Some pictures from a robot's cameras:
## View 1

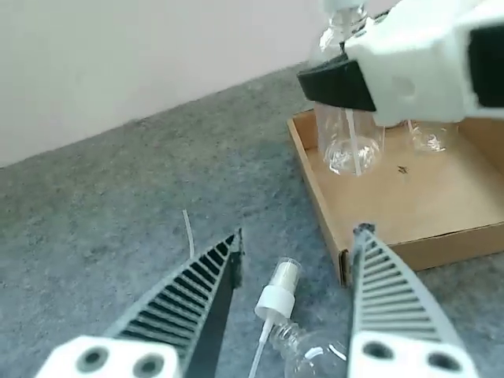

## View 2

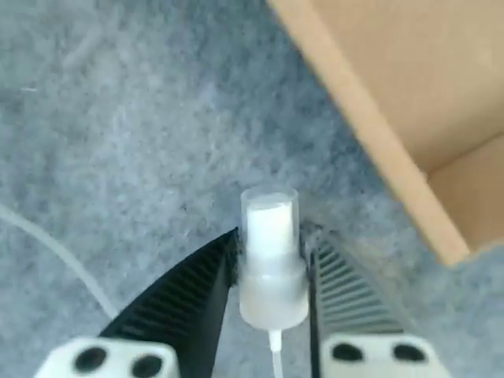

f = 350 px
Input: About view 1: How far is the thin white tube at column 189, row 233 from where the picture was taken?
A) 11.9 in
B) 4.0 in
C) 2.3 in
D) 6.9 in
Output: A
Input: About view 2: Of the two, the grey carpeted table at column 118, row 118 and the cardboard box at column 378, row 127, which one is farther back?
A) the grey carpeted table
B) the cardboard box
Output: A
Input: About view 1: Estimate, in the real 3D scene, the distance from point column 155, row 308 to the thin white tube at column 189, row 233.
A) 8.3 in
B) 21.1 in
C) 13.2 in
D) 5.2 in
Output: A
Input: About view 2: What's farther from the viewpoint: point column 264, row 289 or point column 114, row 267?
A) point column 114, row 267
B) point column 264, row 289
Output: A
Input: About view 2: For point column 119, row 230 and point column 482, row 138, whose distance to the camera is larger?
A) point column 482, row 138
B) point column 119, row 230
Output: B
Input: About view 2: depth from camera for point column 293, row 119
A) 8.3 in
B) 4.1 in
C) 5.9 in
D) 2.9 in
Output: B
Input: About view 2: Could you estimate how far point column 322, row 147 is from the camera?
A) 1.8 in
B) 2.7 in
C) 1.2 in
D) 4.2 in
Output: D
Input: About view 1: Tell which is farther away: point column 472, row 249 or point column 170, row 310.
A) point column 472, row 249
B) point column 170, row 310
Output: A
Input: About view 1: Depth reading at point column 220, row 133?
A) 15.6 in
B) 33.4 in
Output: A
